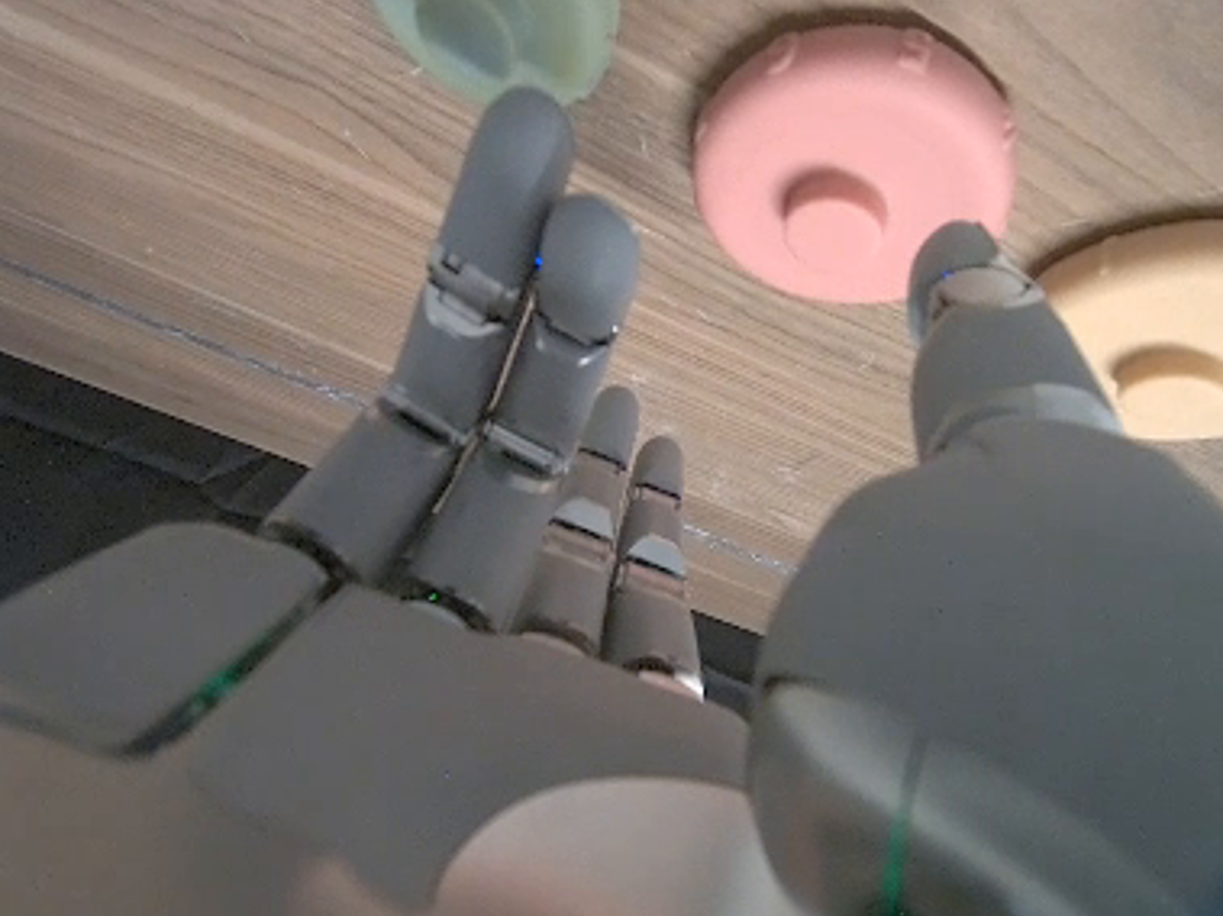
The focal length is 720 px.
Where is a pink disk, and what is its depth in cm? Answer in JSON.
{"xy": [853, 137], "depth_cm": 17.2}
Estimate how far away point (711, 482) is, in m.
0.453
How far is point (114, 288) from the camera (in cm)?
44.9
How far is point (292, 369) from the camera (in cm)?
48.7
